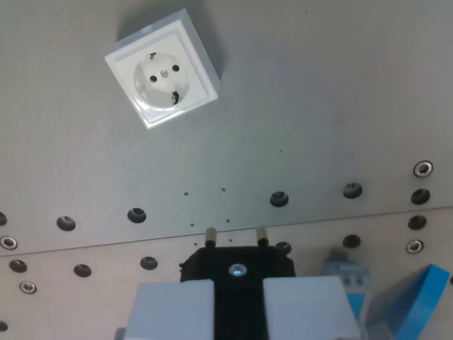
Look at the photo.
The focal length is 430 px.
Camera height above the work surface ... 0.355m
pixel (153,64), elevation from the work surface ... 0.039m
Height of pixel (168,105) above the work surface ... 0.048m
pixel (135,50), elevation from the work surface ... 0.051m
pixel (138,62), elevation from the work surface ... 0.050m
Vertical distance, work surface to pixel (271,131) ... 0.000m
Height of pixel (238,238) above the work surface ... 0.000m
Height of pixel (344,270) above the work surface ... 0.025m
